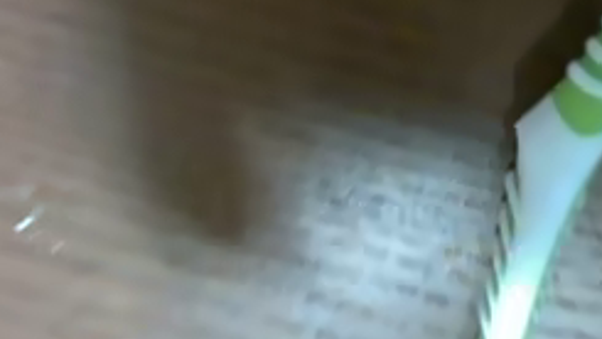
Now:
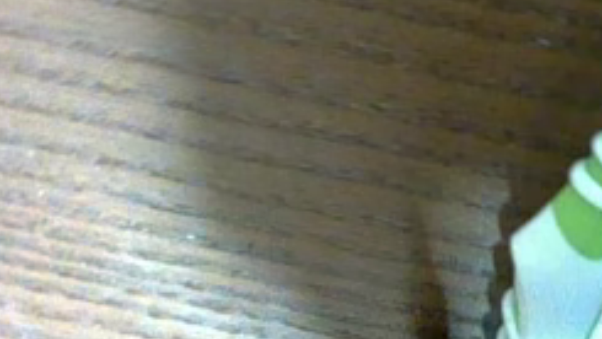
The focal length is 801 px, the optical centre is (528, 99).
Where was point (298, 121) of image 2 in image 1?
[347, 23]
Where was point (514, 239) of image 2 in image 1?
[518, 124]
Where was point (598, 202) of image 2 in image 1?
[591, 90]
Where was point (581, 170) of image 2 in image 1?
[576, 67]
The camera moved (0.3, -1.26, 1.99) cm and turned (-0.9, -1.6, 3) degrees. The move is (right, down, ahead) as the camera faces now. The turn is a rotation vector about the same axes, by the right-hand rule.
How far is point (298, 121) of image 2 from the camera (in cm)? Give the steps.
In image 1: (347, 23)
Lens distortion: small
Corrected for the turn = (347, 23) rotated by (0.9, 1.6, -3) degrees = (366, 20)
Parallax in y = 20 - 121 = -101 px
Pixels from centre = 20 - 99 = -79 px
Depth = (focal length * move down - pixels from centre * move ahead) / parallax = (801 * (-1.26) - (-79) * 1.99) / (-101) = (-1009.26 - (-157.21)) / (-101) = -852.05 / (-101) = 8.4 cm
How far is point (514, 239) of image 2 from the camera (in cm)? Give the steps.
In image 1: (518, 124)
Lens distortion: small
Corrected for the turn = (518, 124) rotated by (0.9, 1.6, -3) degrees = (541, 111)
Parallax in y = 111 - 239 = -128 px
Pixels from centre = 111 - 99 = 12 px
Depth = (focal length * move down - pixels from centre * move ahead) / parallax = (801 * (-1.26) - 12 * 1.99) / (-128) = (-1009.26 - 23.88) / (-128) = -1033.14 / (-128) = 8.1 cm
